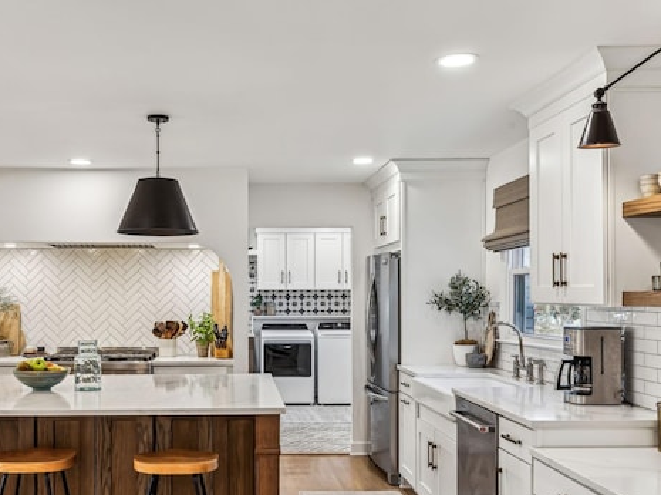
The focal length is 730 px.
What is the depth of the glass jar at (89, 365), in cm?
398.4
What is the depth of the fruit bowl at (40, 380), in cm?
392.8
